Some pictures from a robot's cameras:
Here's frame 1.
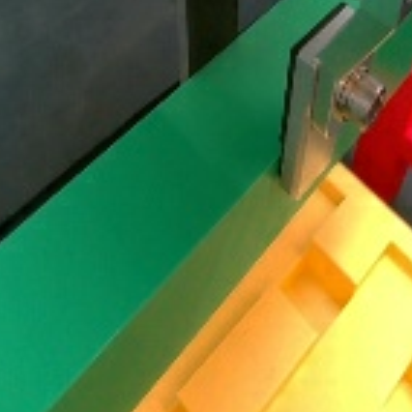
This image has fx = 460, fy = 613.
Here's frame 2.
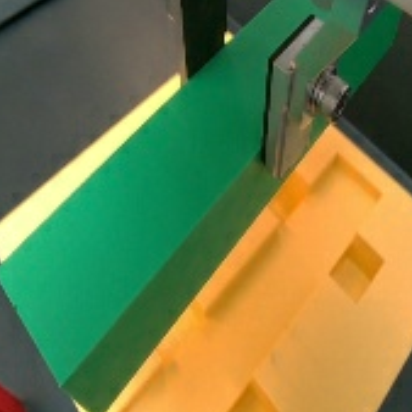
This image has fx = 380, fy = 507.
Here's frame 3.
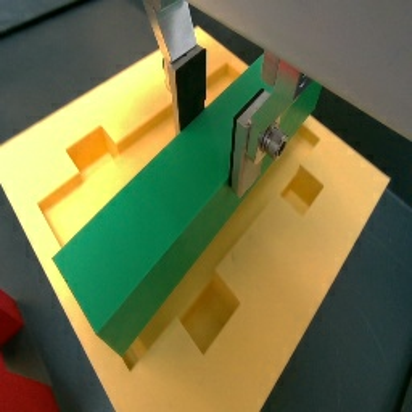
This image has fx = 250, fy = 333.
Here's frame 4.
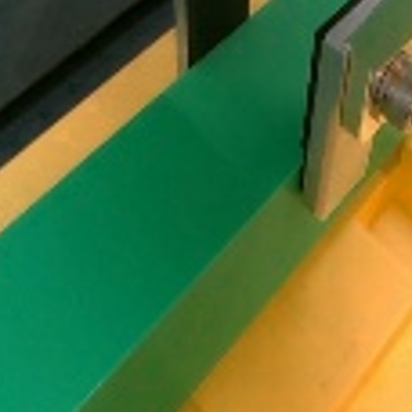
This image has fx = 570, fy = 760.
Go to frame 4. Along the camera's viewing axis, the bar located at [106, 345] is 110 millimetres out.
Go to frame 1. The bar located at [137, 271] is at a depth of 114 millimetres.
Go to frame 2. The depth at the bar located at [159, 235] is 115 millimetres.
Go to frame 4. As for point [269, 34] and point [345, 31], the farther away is point [269, 34].
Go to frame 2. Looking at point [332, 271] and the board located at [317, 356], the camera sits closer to the board located at [317, 356].
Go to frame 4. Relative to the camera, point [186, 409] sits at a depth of 168 millimetres.
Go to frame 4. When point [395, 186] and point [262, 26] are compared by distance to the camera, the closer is point [262, 26].
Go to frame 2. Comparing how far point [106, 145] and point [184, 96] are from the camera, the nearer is point [184, 96].
